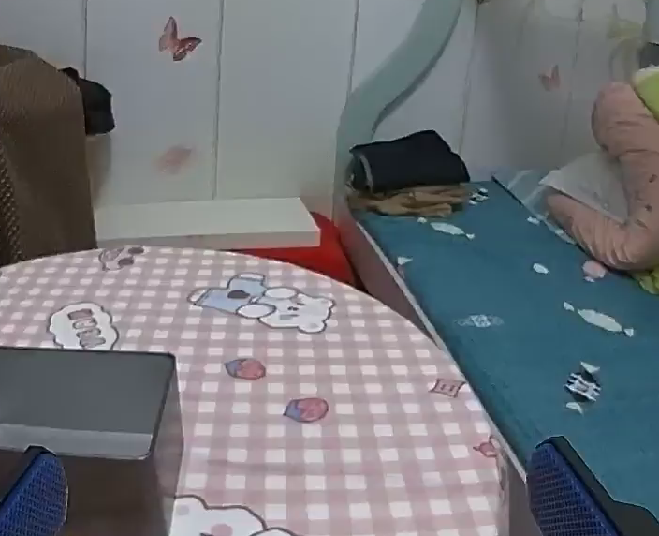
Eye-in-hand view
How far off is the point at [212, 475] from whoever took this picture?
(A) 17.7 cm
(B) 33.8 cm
(B)
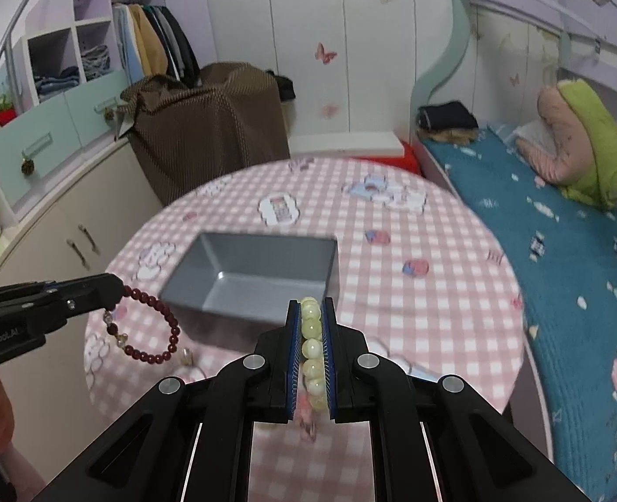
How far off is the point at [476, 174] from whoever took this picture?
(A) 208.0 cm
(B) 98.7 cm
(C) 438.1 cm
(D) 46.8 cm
(B)
